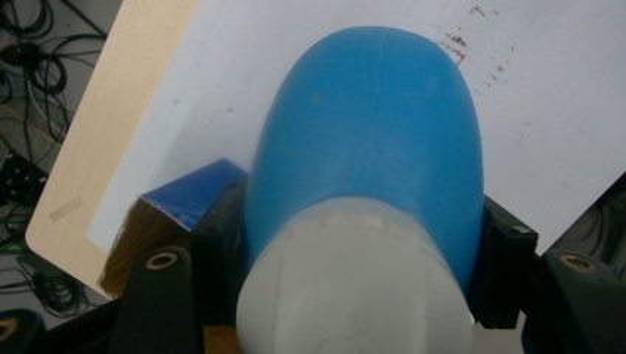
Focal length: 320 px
### More than 0.14 m between the camera and the bottle at column 369, row 155? Reply YES or NO.
NO.

### Let me know the depth of pixel column 201, row 67.
Approximately 0.378 m.

### Determine whether pixel column 341, row 25 is positioned at a distance of less than 0.87 m from the camera. Reply YES or NO.
YES.

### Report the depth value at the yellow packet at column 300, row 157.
Not visible.

